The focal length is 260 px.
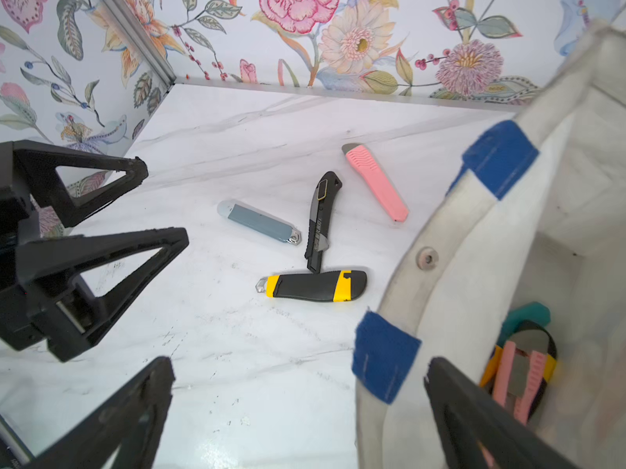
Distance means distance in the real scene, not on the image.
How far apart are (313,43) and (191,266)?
0.442m

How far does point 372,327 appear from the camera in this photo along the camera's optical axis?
15.1cm

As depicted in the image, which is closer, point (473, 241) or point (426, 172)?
point (473, 241)

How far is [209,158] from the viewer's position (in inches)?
20.52

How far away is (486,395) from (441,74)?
1.694 feet

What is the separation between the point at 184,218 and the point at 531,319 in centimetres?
51.7

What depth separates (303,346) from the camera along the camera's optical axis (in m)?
0.353

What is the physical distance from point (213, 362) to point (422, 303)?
31.6 cm

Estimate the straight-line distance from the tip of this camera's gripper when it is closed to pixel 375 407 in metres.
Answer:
0.069

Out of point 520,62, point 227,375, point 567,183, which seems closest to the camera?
point 567,183

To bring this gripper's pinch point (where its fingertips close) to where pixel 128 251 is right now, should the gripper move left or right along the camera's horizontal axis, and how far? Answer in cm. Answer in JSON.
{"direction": "left", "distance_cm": 9.7}

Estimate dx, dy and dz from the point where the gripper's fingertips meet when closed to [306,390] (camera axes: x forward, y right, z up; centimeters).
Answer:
(23.5, -0.5, -13.3)

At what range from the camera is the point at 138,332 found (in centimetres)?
40.3

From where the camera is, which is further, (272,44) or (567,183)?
(272,44)

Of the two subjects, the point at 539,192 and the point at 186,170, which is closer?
the point at 539,192

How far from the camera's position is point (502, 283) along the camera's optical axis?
193 millimetres

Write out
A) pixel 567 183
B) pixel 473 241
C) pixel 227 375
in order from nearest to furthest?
pixel 473 241 < pixel 567 183 < pixel 227 375

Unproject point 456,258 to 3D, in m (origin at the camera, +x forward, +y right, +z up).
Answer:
(0.172, 0.090, -0.014)

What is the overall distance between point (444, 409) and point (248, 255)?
36.2 cm

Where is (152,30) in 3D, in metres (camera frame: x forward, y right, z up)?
(0.592, -0.386, 0.458)

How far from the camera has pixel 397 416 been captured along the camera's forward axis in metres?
0.150

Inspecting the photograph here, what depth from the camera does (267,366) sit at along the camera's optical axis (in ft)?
1.151

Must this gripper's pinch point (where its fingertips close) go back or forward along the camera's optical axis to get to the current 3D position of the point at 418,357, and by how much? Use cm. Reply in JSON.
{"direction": "forward", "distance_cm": 6.2}

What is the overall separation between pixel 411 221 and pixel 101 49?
74.2 cm

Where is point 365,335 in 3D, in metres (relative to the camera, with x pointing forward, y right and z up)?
(0.150, 0.029, -0.052)

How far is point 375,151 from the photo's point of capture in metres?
0.449

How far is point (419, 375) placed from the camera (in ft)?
0.519
